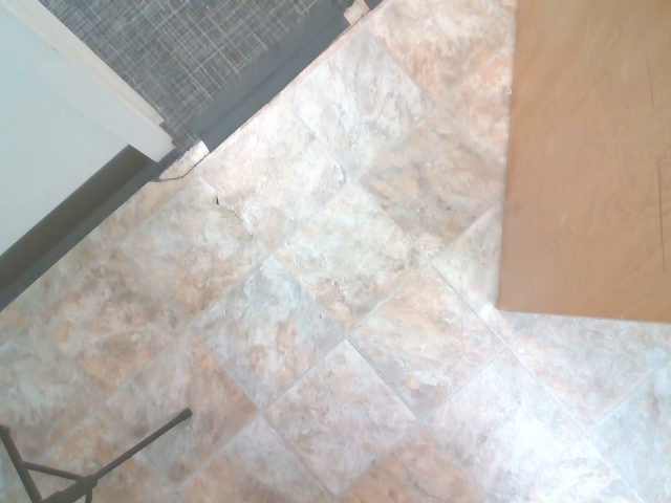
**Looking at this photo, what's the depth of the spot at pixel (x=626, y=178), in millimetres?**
about 604 mm

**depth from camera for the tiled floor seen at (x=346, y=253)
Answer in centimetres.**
about 113 cm

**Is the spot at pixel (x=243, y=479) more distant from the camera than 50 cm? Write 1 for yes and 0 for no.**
1

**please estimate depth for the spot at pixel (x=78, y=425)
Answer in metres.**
about 1.13 m

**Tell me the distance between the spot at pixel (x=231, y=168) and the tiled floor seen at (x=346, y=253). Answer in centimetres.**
about 26 cm

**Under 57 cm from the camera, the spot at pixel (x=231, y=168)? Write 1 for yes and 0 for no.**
0

